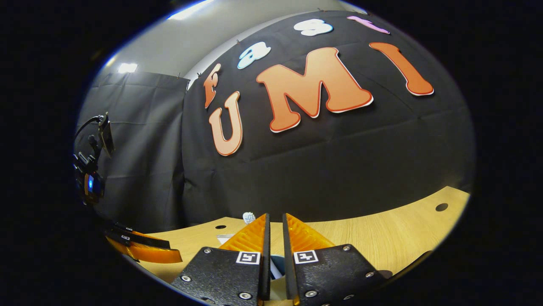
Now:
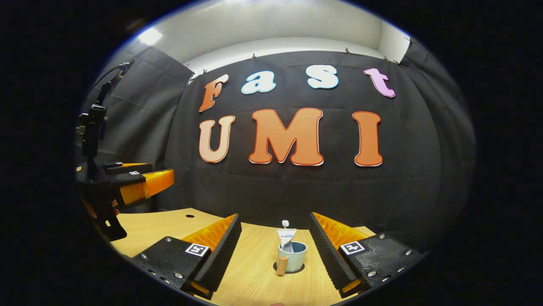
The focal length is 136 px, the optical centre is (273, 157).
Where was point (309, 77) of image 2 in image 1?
[300, 31]
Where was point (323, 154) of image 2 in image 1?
[367, 89]
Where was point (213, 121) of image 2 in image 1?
[219, 109]
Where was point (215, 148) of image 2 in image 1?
[229, 136]
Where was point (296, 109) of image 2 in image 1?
[304, 55]
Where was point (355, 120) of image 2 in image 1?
[376, 49]
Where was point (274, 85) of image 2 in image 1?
[269, 48]
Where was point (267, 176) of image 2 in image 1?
[305, 143]
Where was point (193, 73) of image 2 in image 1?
[188, 80]
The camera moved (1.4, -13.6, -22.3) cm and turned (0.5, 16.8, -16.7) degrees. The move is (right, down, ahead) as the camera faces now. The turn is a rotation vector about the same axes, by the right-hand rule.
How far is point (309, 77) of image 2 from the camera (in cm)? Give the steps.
In image 1: (300, 31)
Lens distortion: too large to triangulate
Depth by eye ≈ 64.3 cm
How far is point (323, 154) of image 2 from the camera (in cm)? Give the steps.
In image 1: (367, 89)
Lens distortion: too large to triangulate
Depth by eye ≈ 59.0 cm
